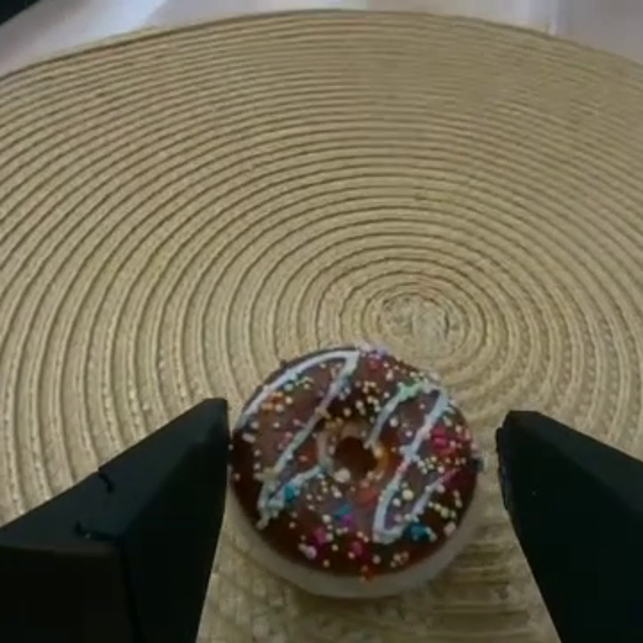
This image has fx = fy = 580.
Could you tell me how far to the left or right the tiny brown donut is from the fingers, in cm?
Answer:
left 0.3 cm
The tiny brown donut: how far above or below the gripper axis, as the wrist camera sees it, in cm?
Answer:
down 0.5 cm
